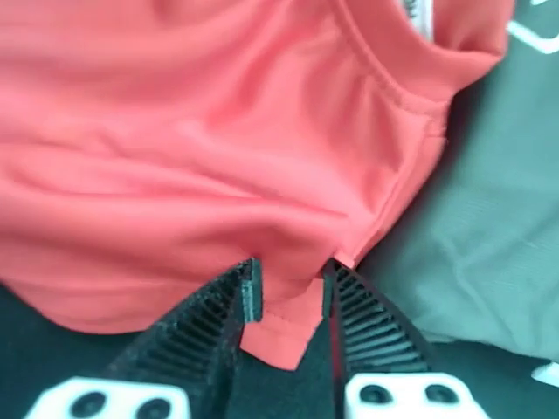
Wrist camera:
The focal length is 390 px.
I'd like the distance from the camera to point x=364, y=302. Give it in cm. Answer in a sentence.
The estimated depth of point x=364, y=302 from the camera is 10.5 centimeters.
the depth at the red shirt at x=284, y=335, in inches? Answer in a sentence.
The camera sees the red shirt at x=284, y=335 at a depth of 5.7 inches.
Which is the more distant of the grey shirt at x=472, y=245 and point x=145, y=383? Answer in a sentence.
Comparing how far the grey shirt at x=472, y=245 and point x=145, y=383 are from the camera, the farther is the grey shirt at x=472, y=245.
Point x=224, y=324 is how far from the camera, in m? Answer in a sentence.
Looking through the camera, point x=224, y=324 is about 0.098 meters away.
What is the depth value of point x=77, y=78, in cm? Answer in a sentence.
Seen from the camera, point x=77, y=78 lies at a depth of 12.1 centimeters.
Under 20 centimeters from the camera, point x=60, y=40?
yes
